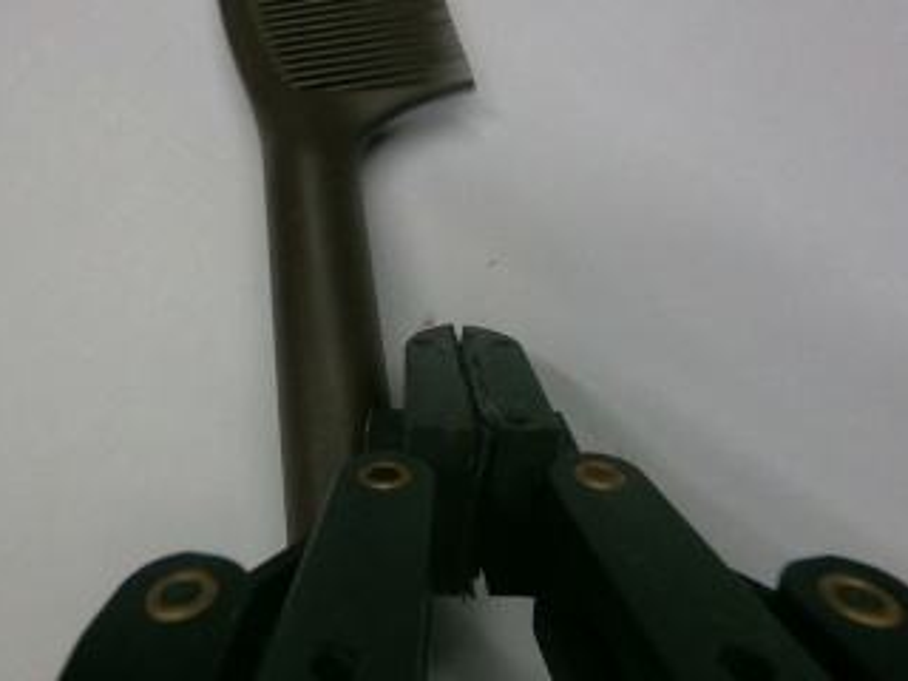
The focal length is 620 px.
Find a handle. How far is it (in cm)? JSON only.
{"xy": [333, 387], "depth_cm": 9.4}
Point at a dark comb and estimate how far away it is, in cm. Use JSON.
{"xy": [344, 61], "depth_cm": 13.0}
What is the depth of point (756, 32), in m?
0.13
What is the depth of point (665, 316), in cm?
11.4
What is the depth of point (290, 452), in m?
0.09
